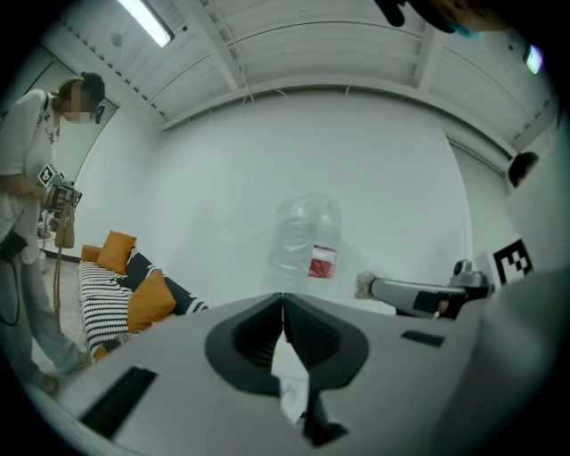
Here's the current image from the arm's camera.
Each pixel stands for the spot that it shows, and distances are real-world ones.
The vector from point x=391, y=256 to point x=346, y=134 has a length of 87.2 cm.
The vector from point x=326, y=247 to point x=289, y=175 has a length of 59.9 cm.
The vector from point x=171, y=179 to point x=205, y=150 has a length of 53.0 cm.
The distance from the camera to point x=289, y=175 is 84.3 cm.
